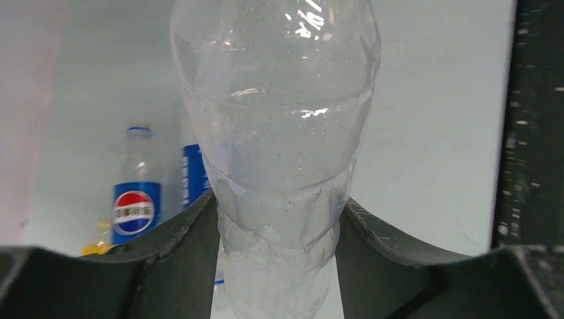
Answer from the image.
the surface at (x=491, y=141) distance from lens (cm):
25.8
depth of the surface at (x=410, y=130) (cm):
28.5
depth reading for the surface at (x=425, y=220) (cm):
27.1
the surface at (x=497, y=202) z distance from camera (cm):
25.0
